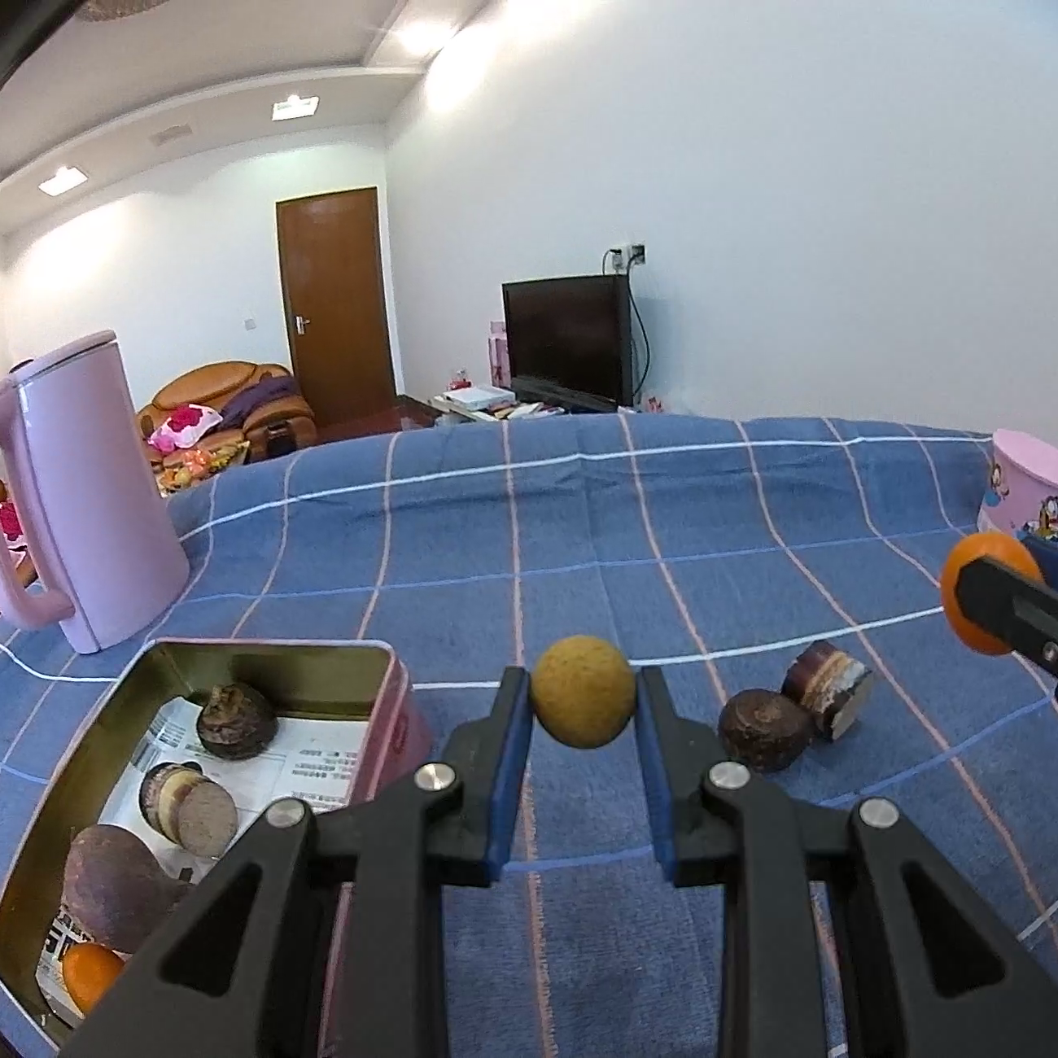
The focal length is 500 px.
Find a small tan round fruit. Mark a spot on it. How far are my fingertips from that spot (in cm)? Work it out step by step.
Where the fingertips would meet: pixel (580, 686), depth ≈ 13.1 cm
Small tan round fruit: pixel (584, 684), depth ≈ 10.8 cm
Forward = object depth - fingertip depth = 10.8 - 13.1 = -2.3 cm
Right of the fingertips ≈ 0.1 cm
Down from the fingertips ≈ -0.6 cm
Straight-line distance = √(forward² + right² + down²) = √((-2.3)² + 0.1² + (-0.6)²) = 2.4 cm
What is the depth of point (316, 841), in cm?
6.3
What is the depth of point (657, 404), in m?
1.495
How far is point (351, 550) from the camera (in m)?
0.321
